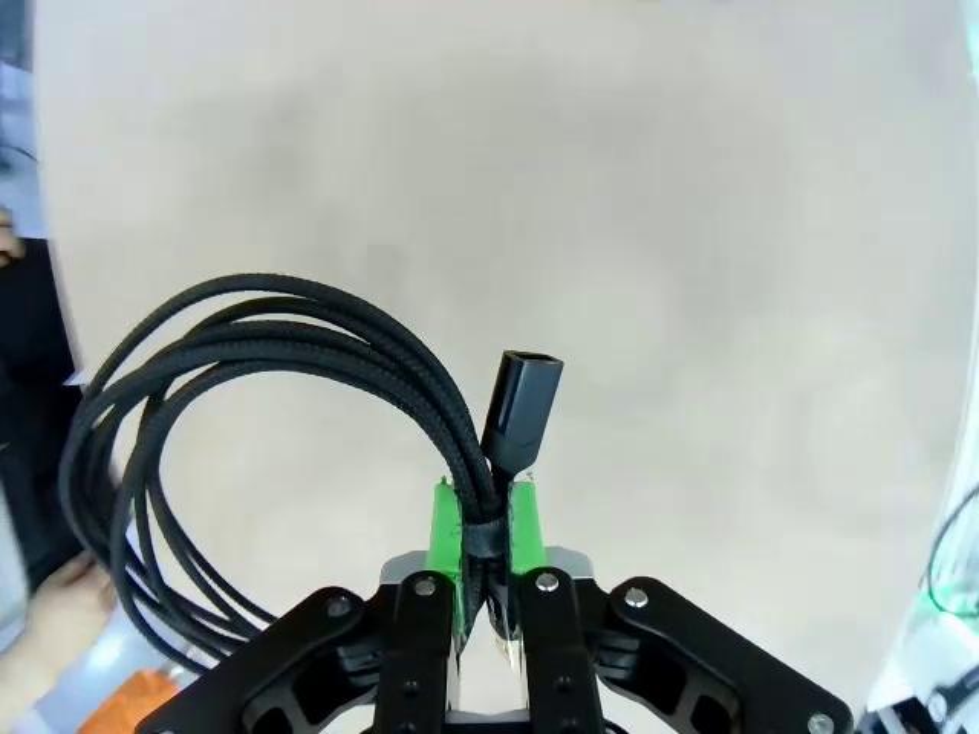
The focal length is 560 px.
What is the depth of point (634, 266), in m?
0.268
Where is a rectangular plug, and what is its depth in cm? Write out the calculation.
Pixel: (522, 407)
Edge pixels: (502, 476), (534, 354)
Size in pixels = √((534 − 502)² + (476 − 354)²) = 126 px
Physical size ≈ 3.3 cm
Depth = focal length × physical size / size in pixels = 560 × 3.3 / 126 = 14.7 cm
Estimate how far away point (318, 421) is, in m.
0.305
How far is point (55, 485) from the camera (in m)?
0.433
